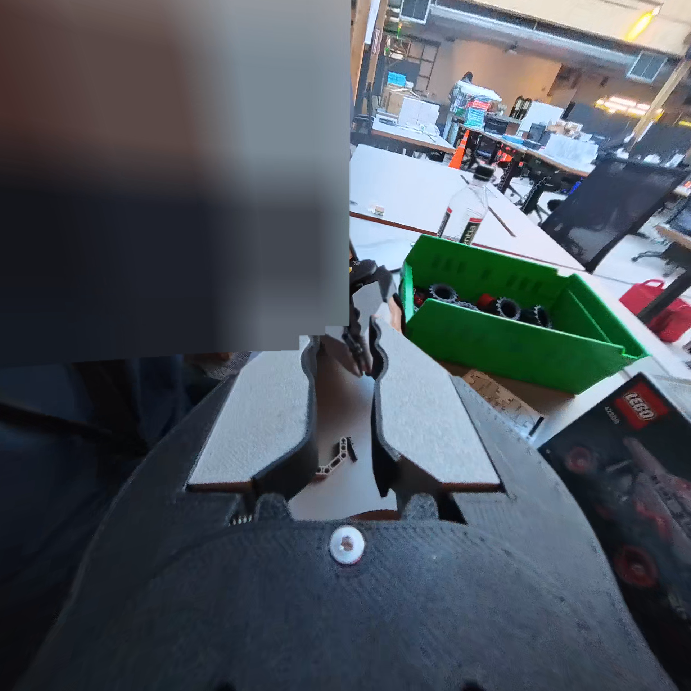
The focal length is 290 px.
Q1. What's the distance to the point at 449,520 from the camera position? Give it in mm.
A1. ~63 mm

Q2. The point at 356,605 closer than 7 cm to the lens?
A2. yes

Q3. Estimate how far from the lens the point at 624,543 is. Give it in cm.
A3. ~24.0 cm

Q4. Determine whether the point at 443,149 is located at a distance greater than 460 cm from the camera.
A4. no

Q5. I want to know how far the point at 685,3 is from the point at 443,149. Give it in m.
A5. ~6.113 m

